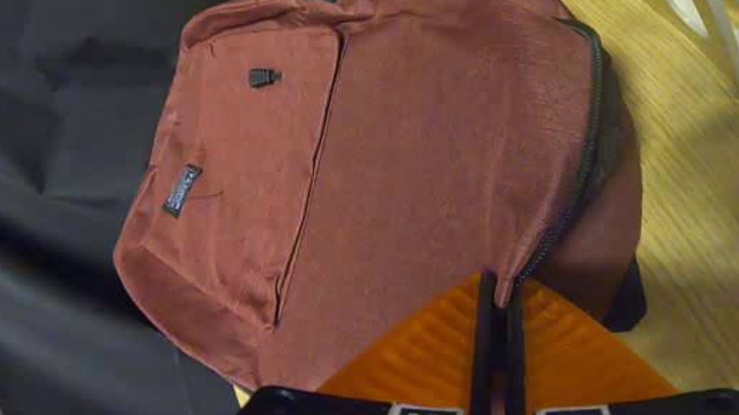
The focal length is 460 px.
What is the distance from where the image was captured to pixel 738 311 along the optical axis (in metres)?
0.14

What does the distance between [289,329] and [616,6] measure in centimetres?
27.6

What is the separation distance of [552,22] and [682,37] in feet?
0.25

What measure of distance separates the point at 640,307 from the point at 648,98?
4.42 inches

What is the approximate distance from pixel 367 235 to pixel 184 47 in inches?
11.94

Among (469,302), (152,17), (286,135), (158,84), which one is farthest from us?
(158,84)

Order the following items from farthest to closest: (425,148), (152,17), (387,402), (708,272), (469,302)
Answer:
1. (152,17)
2. (425,148)
3. (708,272)
4. (469,302)
5. (387,402)

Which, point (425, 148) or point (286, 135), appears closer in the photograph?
point (425, 148)

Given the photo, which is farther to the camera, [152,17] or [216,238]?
[152,17]

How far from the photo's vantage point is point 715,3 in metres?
0.08

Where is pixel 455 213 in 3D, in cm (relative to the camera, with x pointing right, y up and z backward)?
(3.5, -0.3, -18.8)

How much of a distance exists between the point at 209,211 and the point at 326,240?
0.13 metres

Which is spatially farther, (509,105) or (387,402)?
(509,105)

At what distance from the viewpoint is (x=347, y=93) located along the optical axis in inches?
9.85

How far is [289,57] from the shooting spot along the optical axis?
291 mm

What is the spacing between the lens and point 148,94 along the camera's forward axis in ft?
2.12

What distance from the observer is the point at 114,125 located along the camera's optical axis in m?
0.62

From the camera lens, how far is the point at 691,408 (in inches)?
2.48

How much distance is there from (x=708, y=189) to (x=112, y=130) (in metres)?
0.72

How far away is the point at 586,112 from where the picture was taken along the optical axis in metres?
0.14

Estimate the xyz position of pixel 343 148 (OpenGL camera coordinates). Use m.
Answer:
(-0.015, 0.036, -0.246)

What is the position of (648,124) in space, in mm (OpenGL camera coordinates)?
(128, 39, -177)

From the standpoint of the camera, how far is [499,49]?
0.18 m
